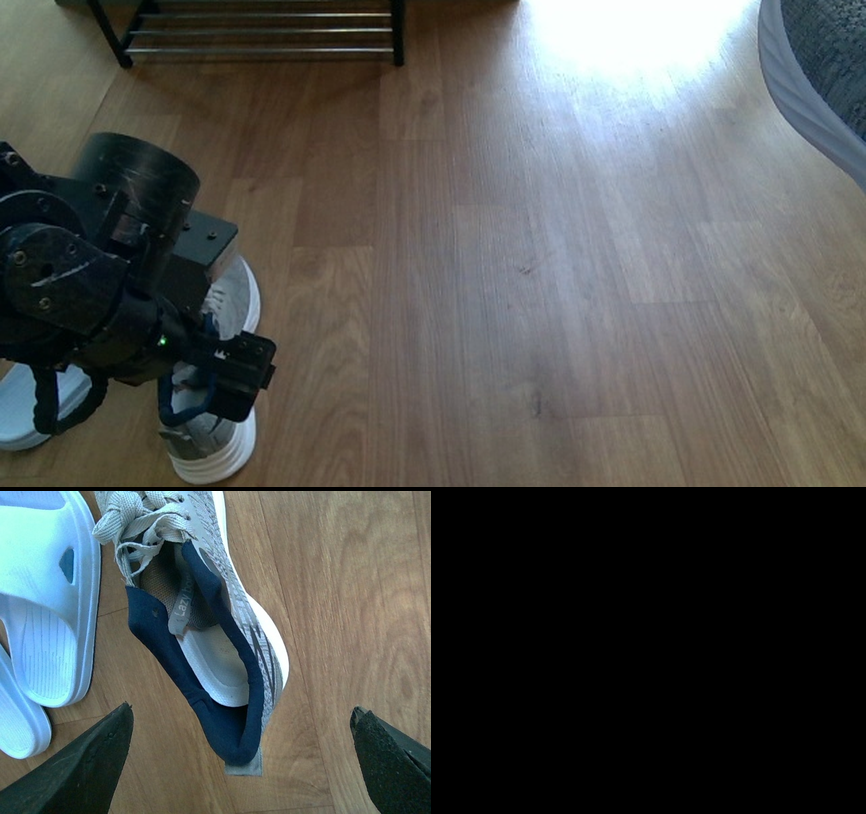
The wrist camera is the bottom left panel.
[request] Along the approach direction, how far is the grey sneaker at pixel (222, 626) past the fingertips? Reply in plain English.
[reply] The along-axis distance from the fingertips to the grey sneaker at pixel (222, 626) works out to 59mm.
